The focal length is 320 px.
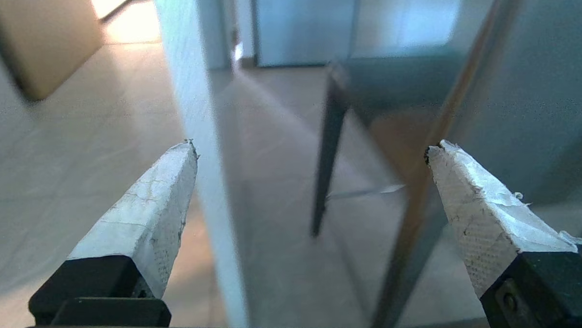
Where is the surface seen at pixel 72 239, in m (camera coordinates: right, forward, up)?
(-0.674, 0.946, -0.232)

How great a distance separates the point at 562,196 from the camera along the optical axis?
0.345 m

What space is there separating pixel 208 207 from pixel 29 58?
5.774 ft

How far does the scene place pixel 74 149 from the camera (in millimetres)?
1311

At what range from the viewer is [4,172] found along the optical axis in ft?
3.877

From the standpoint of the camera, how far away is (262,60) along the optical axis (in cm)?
197.1

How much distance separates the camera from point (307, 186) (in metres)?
1.155

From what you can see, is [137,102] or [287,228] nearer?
[287,228]

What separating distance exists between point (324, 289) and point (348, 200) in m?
0.354

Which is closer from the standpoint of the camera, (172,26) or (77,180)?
(172,26)

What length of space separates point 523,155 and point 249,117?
132.2 centimetres

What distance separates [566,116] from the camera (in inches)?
10.52

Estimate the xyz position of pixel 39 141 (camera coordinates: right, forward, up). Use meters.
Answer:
(-1.104, 1.348, 0.098)

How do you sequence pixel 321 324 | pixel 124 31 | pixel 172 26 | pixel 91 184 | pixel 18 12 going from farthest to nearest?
pixel 124 31 → pixel 18 12 → pixel 91 184 → pixel 321 324 → pixel 172 26

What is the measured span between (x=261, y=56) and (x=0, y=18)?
1.265 metres

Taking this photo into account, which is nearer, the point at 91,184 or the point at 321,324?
the point at 321,324

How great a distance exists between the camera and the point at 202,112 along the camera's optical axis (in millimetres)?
353

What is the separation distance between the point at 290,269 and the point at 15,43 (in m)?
1.703

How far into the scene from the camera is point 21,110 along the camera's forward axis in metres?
1.386

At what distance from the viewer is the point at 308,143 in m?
1.368

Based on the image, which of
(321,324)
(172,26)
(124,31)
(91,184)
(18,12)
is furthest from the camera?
(124,31)

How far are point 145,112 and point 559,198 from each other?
162.5cm

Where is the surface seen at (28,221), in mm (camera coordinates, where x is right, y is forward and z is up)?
(-857, 998, -187)
